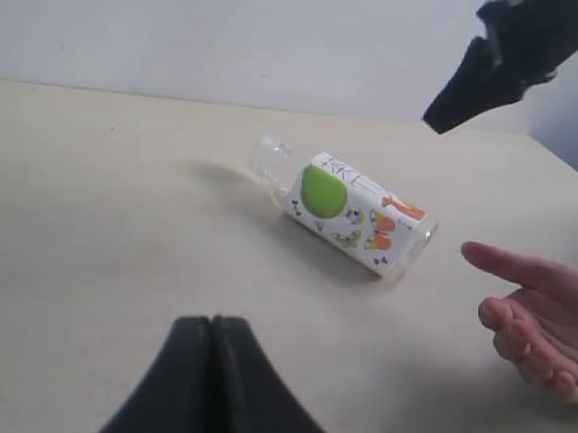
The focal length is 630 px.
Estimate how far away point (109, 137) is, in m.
0.611
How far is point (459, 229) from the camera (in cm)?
69.2
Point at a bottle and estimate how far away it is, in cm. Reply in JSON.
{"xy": [321, 192], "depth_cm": 56.6}
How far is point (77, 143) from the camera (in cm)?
58.4
